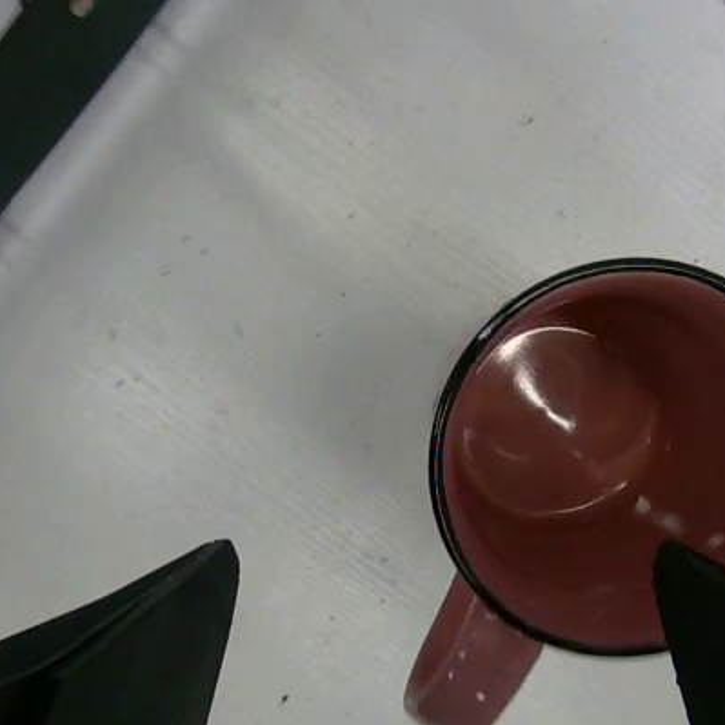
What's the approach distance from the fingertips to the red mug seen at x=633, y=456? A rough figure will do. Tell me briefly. About 8cm along the axis.
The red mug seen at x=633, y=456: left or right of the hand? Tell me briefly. Right for the red mug seen at x=633, y=456.
